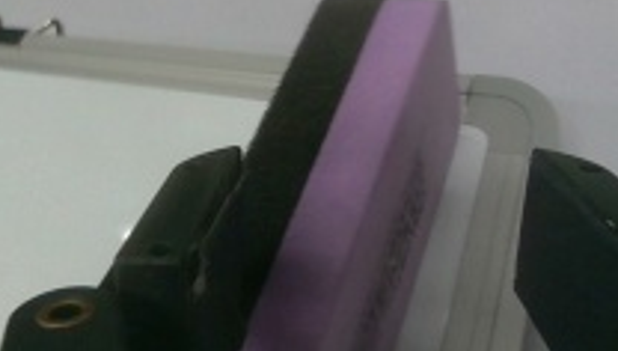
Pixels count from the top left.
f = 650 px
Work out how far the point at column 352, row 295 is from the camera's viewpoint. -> ~4.5 in
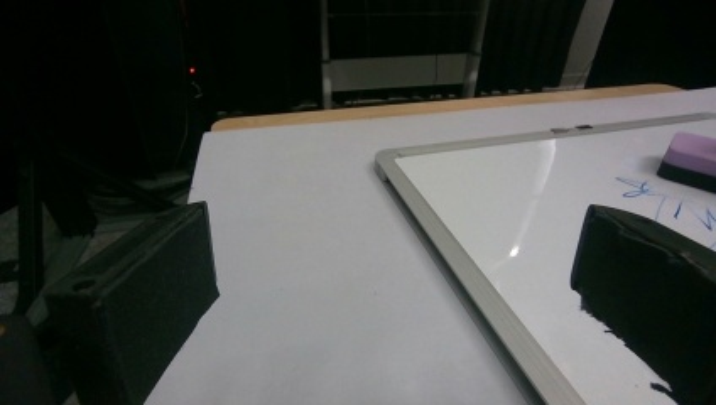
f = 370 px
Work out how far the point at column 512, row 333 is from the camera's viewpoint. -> ~7.3 in
